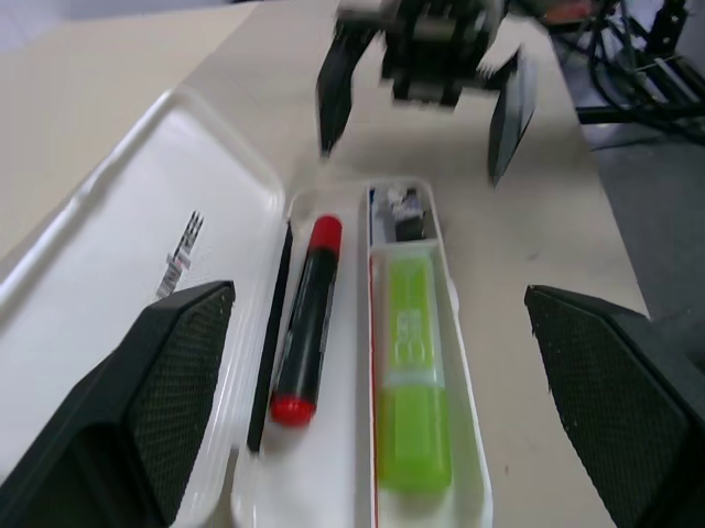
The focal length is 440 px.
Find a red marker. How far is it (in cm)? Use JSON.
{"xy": [294, 395], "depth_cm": 17.1}
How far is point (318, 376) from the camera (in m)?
0.186
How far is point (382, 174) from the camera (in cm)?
31.0
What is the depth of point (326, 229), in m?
0.252
